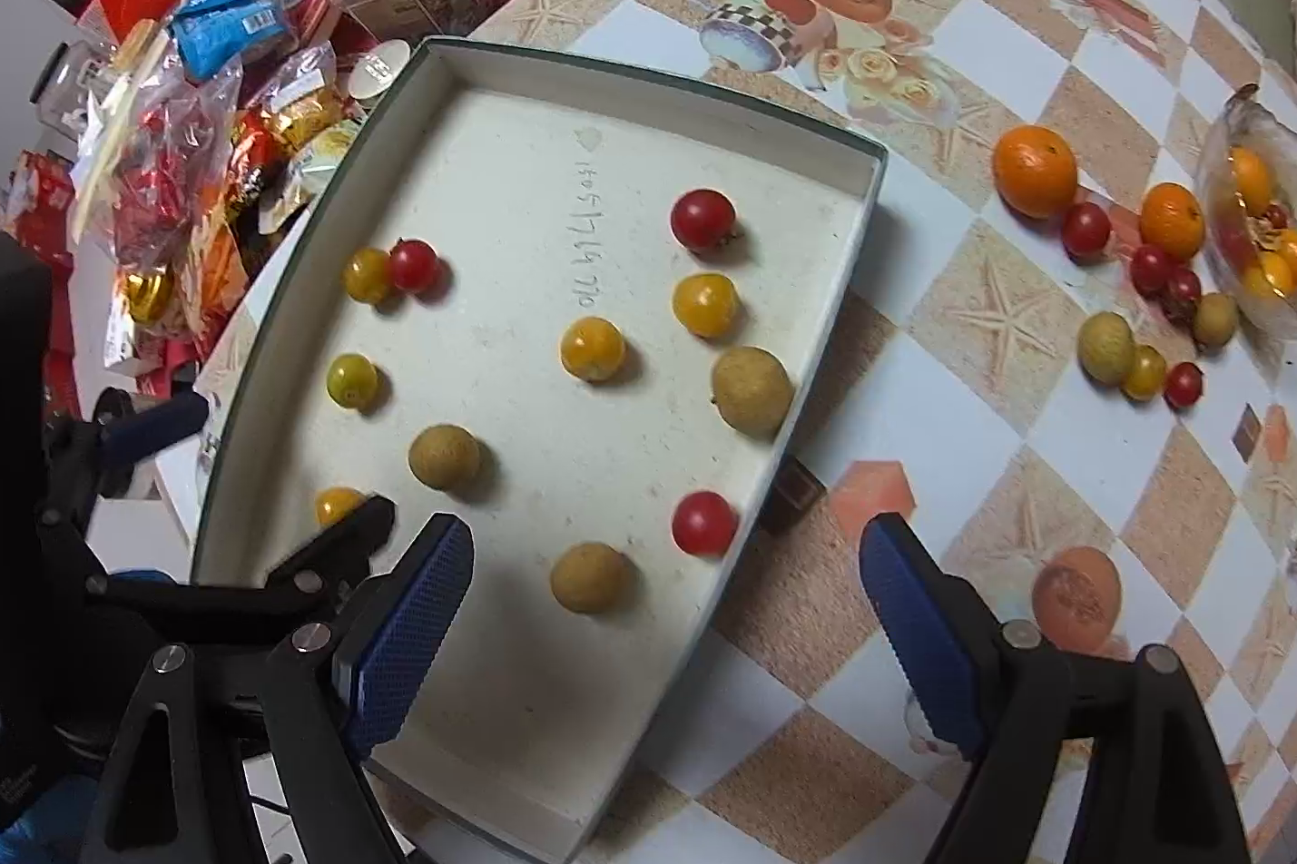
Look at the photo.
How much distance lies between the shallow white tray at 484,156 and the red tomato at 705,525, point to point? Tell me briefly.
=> Looks like 18.1 centimeters.
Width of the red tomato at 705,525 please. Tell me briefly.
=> Looks like 2.1 centimeters.
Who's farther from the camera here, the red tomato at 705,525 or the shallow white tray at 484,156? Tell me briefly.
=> the shallow white tray
